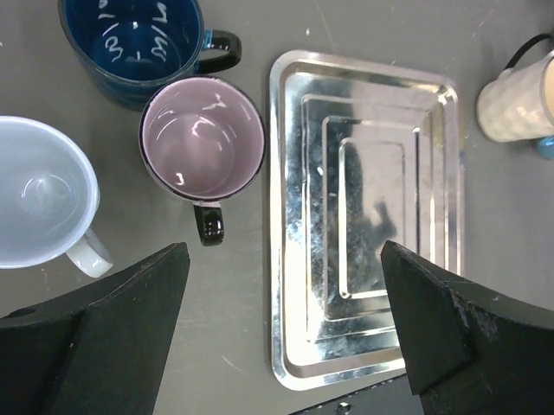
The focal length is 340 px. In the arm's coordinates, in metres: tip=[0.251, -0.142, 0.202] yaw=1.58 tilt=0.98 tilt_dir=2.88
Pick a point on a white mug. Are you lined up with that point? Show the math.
White mug: pixel (35, 203)
Going straight down, the gripper lands at: (212, 238)
Offset right in the picture ≈ -0.133 m
Offset up in the picture ≈ 0.027 m
Picture right, in the arm's axes = (cos(yaw), sin(yaw)) = (cos(1.58), sin(1.58)) = (-0.009, 1.000)
Picture up, in the arm's axes = (-sin(yaw), cos(yaw)) = (-1.000, -0.009)
Move = offset right · picture right + offset up · picture up = -0.133 · (-0.009, 1.000) + 0.027 · (-1.000, -0.009) = (-0.026, -0.133) m
Goal = tip + move = (0.251, -0.142) + (-0.026, -0.133) = (0.225, -0.275) m
Length of the move = √((-0.026)² + (-0.133)²) = 0.136 m
Lined up (within 0.02 m)? 0.136 ≥ 0.02, so no
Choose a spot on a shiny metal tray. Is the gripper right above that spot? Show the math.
Shiny metal tray: pixel (372, 173)
Going straight down, the gripper lands at: (212, 238)
Offset right in the picture ≈ 0.182 m
Offset up in the picture ≈ 0.072 m
Picture right, in the arm's axes = (cos(yaw), sin(yaw)) = (cos(1.58), sin(1.58)) = (-0.009, 1.000)
Picture up, in the arm's axes = (-sin(yaw), cos(yaw)) = (-1.000, -0.009)
Move = offset right · picture right + offset up · picture up = 0.182 · (-0.009, 1.000) + 0.072 · (-1.000, -0.009) = (-0.074, 0.181) m
Goal = tip + move = (0.251, -0.142) + (-0.074, 0.181) = (0.177, 0.039) m
Length of the move = √((-0.074)² + 0.181²) = 0.196 m
Lined up (within 0.02 m)? 0.196 ≥ 0.02, so no
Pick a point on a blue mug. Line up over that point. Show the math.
Blue mug: pixel (131, 39)
Going straight down, the gripper lands at: (212, 238)
Offset right in the picture ≈ -0.074 m
Offset up in the picture ≈ 0.168 m
Picture right, in the arm's axes = (cos(yaw), sin(yaw)) = (cos(1.58), sin(1.58)) = (-0.009, 1.000)
Picture up, in the arm's axes = (-sin(yaw), cos(yaw)) = (-1.000, -0.009)
Move = offset right · picture right + offset up · picture up = -0.074 · (-0.009, 1.000) + 0.168 · (-1.000, -0.009) = (-0.167, -0.076) m
Goal = tip + move = (0.251, -0.142) + (-0.167, -0.076) = (0.084, -0.218) m
Length of the move = √((-0.167)² + (-0.076)²) = 0.183 m
Already lined up (within 0.02 m)? 0.183 ≥ 0.02, so no
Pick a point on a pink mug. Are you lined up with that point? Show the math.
Pink mug: pixel (203, 139)
Going straight down, the gripper lands at: (212, 238)
Offset right in the picture ≈ -0.009 m
Offset up in the picture ≈ 0.093 m
Picture right, in the arm's axes = (cos(yaw), sin(yaw)) = (cos(1.58), sin(1.58)) = (-0.009, 1.000)
Picture up, in the arm's axes = (-sin(yaw), cos(yaw)) = (-1.000, -0.009)
Move = offset right · picture right + offset up · picture up = -0.009 · (-0.009, 1.000) + 0.093 · (-1.000, -0.009) = (-0.093, -0.010) m
Goal = tip + move = (0.251, -0.142) + (-0.093, -0.010) = (0.158, -0.152) m
Length of the move = √((-0.093)² + (-0.010)²) = 0.094 m
Lined up (within 0.02 m)? 0.094 ≥ 0.02, so no
